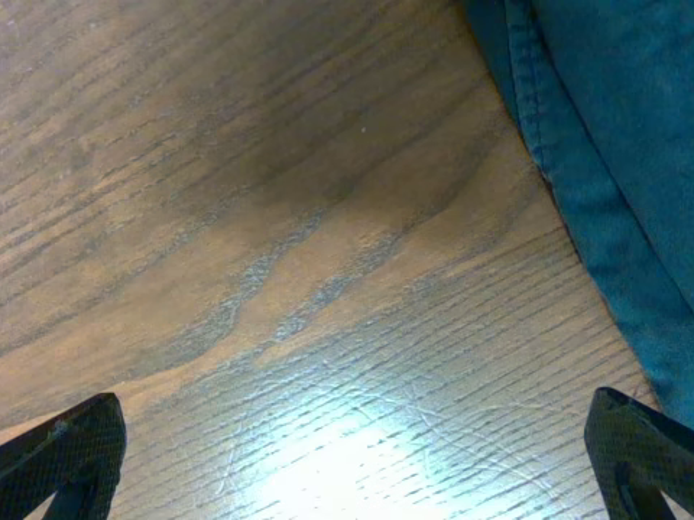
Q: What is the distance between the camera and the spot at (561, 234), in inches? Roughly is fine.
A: 6 in
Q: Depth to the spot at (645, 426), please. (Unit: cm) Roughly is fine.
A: 8 cm
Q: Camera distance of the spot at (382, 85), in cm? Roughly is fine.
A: 17 cm
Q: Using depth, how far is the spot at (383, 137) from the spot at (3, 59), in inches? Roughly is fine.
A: 6 in
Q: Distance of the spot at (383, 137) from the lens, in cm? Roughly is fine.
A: 17 cm
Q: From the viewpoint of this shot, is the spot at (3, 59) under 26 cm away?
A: yes
